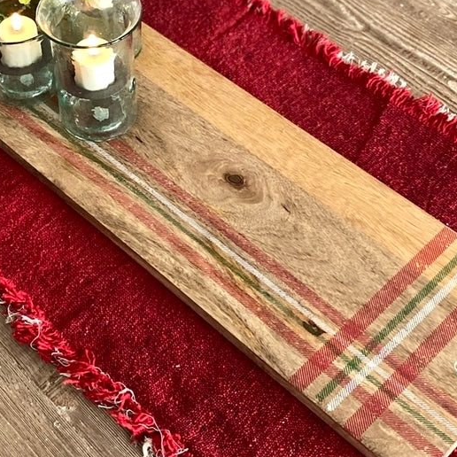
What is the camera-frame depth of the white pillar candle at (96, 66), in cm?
99.5
